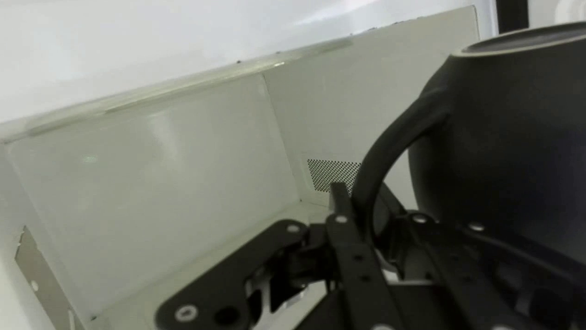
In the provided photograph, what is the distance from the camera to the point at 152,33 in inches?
5.28

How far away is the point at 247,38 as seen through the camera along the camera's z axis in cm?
15.8

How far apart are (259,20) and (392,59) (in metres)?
0.219

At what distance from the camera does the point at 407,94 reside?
1.145 feet

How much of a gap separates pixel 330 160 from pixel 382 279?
16.51 inches

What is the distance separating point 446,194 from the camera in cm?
15.5

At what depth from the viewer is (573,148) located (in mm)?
129

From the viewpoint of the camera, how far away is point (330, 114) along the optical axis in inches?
18.07

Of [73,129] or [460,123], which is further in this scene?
[73,129]

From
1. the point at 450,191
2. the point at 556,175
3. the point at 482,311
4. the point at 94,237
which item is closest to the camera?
the point at 482,311

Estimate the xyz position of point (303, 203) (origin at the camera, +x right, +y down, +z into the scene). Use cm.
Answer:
(1.9, 6.9, 61.4)

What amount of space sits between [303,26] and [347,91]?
24.7 centimetres

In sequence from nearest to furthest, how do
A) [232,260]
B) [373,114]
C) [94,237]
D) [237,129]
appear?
[232,260], [373,114], [94,237], [237,129]

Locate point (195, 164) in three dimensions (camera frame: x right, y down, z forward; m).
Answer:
(-0.145, -0.001, 0.502)

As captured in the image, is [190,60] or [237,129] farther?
[237,129]

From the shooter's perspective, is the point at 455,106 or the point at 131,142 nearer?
the point at 455,106

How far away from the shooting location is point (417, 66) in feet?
1.070

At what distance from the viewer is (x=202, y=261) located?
0.517 metres

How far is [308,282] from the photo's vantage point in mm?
124

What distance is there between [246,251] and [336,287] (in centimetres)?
3.0

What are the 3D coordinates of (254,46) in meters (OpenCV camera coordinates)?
(-0.018, -0.056, 0.160)

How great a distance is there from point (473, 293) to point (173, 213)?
467mm

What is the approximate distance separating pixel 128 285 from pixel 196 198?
146 mm
